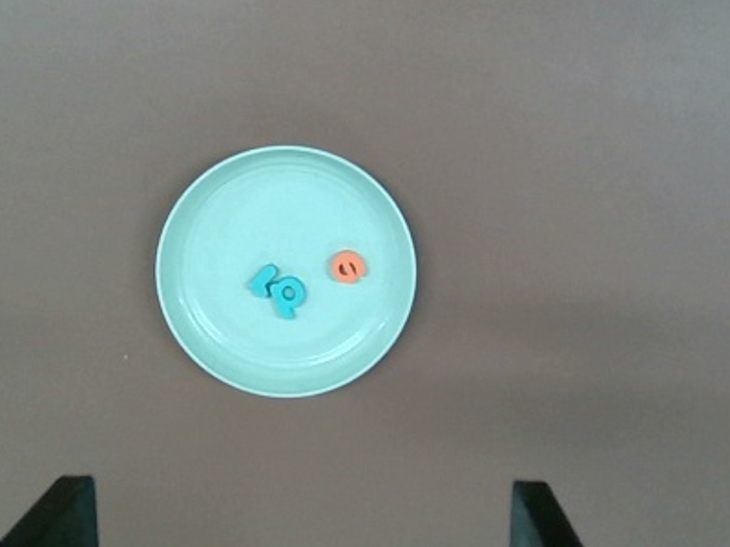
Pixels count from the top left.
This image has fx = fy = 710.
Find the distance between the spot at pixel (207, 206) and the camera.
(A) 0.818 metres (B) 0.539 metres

B

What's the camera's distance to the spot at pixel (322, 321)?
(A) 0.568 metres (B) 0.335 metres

A

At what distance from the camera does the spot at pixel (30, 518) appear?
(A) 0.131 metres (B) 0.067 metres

A

